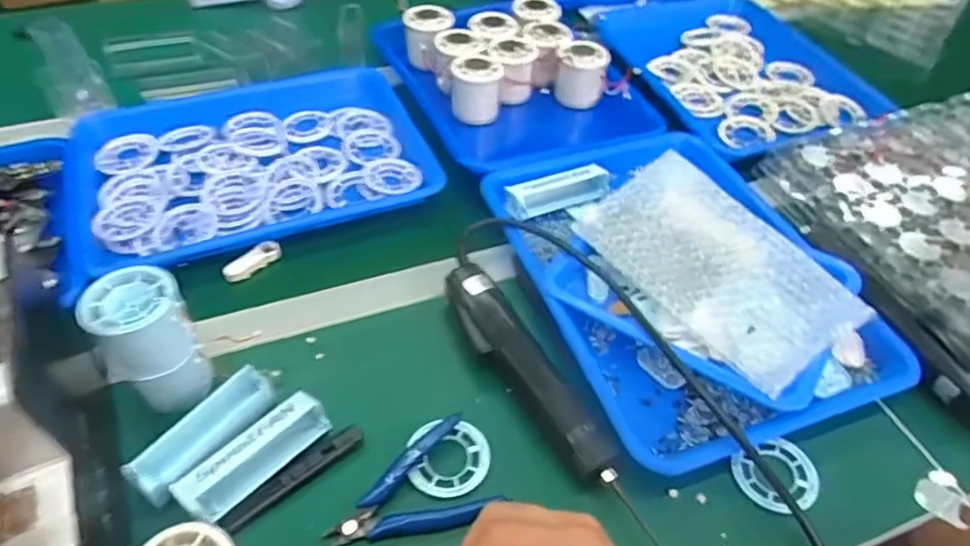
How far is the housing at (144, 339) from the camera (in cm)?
44.0
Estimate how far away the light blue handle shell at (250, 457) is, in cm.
42.7
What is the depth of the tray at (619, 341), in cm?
54.7
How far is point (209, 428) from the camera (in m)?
0.422
